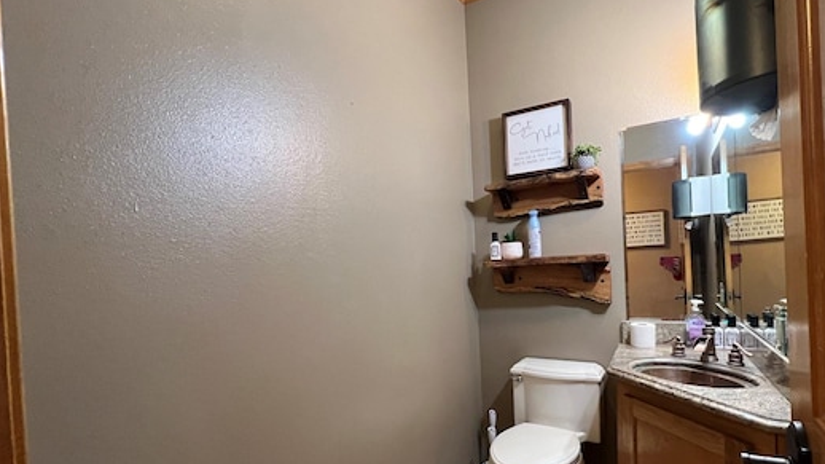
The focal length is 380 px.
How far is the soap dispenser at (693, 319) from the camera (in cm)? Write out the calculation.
Opposite edges: (699, 299), (691, 345)
Physical size: about 20.7 cm
Size in pixels = sqrt((699 - 691)^2 + (345 - 299)^2) = 47 px
Depth = focal length * physical size / size in pixels = 380 * 20.7 / 47 = 167.4 cm
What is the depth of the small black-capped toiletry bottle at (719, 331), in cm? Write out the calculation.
Opposite edges: (714, 315), (723, 348)
Physical size: about 14.5 cm
Size in pixels = sqrt((723 - 714)^2 + (348 - 315)^2) = 34 px
Depth = focal length * physical size / size in pixels = 380 * 14.5 / 34 = 162.1 cm
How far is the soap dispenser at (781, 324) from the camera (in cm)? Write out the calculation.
Opposite edges: (781, 298), (783, 355)
Physical size: about 20.2 cm
Size in pixels = sqrt((783 - 781)^2 + (355 - 298)^2) = 57 px
Depth = focal length * physical size / size in pixels = 380 * 20.2 / 57 = 134.7 cm
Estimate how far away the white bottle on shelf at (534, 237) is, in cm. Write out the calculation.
Opposite edges: (533, 209), (535, 257)
Physical size: about 25.1 cm
Size in pixels = sqrt((535 - 533)^2 + (257 - 209)^2) = 48 px
Depth = focal length * physical size / size in pixels = 380 * 25.1 / 48 = 198.7 cm
